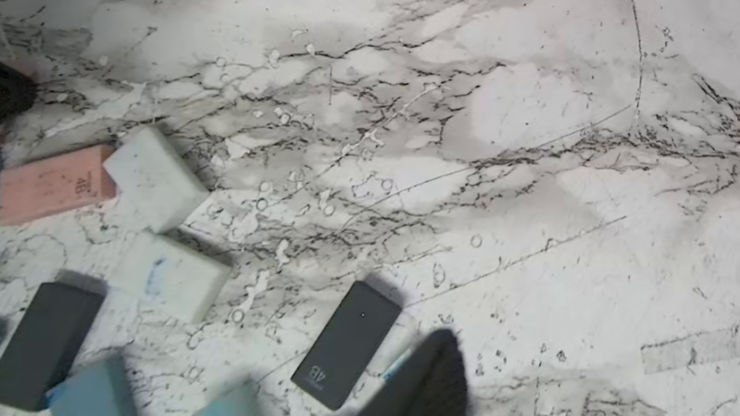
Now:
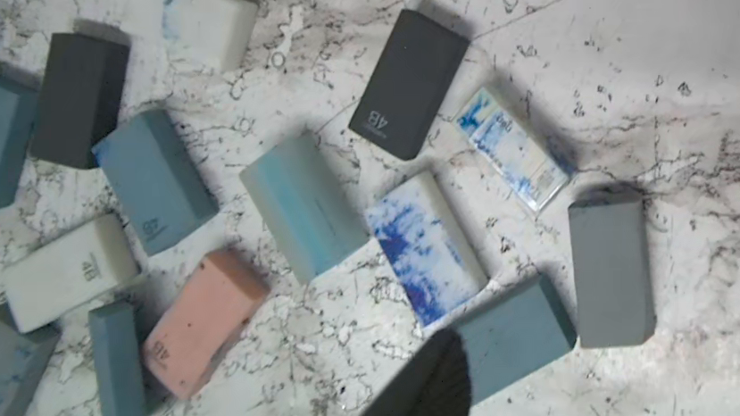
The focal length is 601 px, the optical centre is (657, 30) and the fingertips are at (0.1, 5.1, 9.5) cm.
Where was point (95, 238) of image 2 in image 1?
out of view
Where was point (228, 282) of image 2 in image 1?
out of view
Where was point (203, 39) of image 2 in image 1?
[181, 297]
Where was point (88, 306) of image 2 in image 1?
out of view
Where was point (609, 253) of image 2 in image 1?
out of view
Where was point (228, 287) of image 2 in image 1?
out of view
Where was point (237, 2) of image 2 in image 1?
[217, 266]
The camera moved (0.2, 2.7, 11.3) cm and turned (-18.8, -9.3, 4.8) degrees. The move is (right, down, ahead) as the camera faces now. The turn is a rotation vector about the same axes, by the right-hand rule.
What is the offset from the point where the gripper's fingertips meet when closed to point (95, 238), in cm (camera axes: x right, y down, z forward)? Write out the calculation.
In image 1: out of view, so can't triangulate
Depth ≈ 22.2 cm
Right of the camera ≈ -20.8 cm
Down from the camera ≈ 7.2 cm
From the fingertips = (right, down, depth) − fingertips = (-20.8, 7.2, 22.2) − (0.1, 5.1, 9.5) = (-20.9, 2.1, 12.7) cm
Between the fingers? no
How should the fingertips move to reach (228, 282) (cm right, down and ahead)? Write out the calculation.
In image 1: out of view, so can't triangulate
Depth ≈ 21.6 cm
Right of the camera ≈ -15.4 cm
Down from the camera ≈ 8.5 cm
From the fingertips = (right, down, depth) − fingertips = (-15.4, 8.5, 21.6) − (0.1, 5.1, 9.5) = (-15.5, 3.4, 12.1) cm
Between the fingers? no
